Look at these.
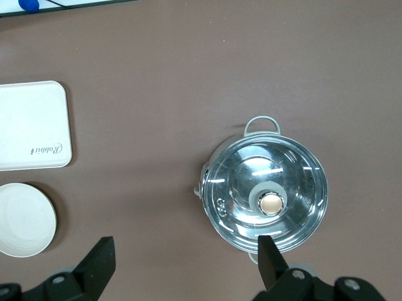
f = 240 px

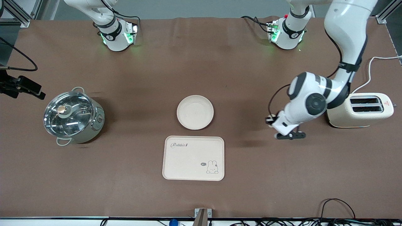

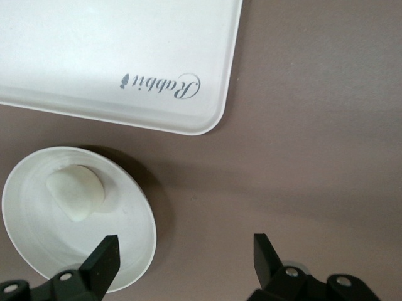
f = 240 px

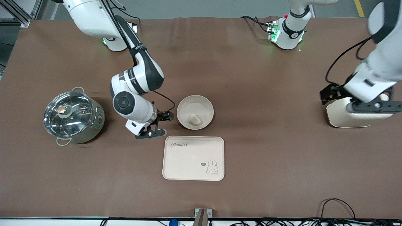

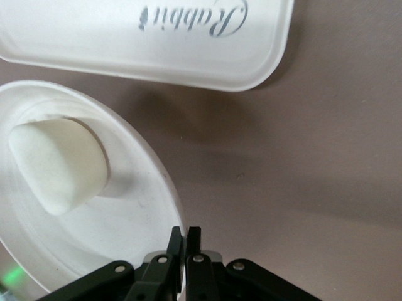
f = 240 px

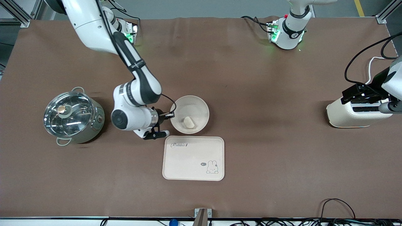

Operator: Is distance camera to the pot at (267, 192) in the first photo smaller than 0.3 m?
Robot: No.
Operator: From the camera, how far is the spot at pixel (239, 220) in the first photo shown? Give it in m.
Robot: 0.526
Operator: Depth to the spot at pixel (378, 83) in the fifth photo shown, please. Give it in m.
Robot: 0.153
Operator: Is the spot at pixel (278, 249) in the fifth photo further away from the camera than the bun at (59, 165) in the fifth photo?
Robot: Yes.
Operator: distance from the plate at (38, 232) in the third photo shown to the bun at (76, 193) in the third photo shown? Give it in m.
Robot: 0.121
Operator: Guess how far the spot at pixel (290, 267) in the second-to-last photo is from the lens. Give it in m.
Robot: 0.244
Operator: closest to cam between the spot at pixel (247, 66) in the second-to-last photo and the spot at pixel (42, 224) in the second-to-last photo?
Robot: spot at pixel (247, 66) in the second-to-last photo
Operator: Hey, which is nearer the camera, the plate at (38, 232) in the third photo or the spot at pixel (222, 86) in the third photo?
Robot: spot at pixel (222, 86) in the third photo
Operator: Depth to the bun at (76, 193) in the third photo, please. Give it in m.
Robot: 0.264
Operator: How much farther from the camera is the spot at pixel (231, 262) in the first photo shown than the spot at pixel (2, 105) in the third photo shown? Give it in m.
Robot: 0.335
